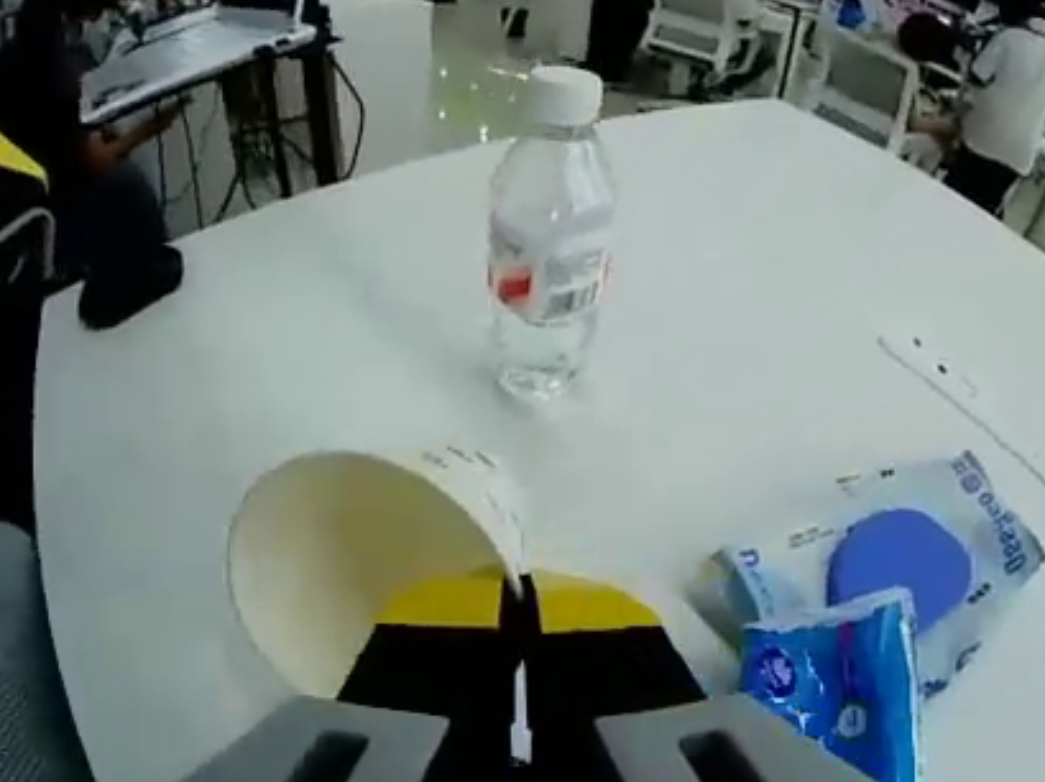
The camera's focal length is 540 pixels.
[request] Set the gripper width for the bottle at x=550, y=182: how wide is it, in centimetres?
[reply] 5.7 centimetres
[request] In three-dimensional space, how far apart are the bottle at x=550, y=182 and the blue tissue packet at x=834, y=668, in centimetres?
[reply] 23.7 centimetres
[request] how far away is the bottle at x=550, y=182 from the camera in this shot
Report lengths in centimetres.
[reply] 22.9 centimetres
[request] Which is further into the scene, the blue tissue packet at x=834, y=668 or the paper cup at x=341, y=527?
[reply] the blue tissue packet
